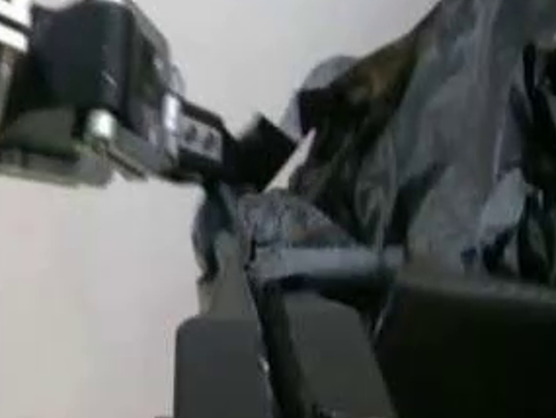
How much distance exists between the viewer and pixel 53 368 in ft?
1.978

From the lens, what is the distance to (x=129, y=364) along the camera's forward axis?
568 mm

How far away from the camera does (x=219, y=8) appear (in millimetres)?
519

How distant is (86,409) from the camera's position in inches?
23.22

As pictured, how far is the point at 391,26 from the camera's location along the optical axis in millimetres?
469

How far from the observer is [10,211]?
2.017 feet

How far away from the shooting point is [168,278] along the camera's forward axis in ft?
1.797

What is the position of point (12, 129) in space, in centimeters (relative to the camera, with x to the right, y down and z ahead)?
(-8.2, -1.9, 18.9)

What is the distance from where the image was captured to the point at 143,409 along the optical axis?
0.563 meters

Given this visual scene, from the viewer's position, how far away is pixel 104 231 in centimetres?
57.1
